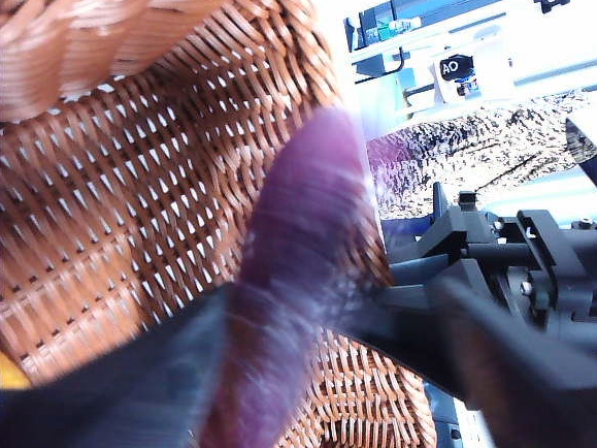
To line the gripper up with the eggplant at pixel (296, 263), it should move 12 mm to the left and 3 mm up.
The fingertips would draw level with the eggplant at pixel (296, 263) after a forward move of 13 mm.
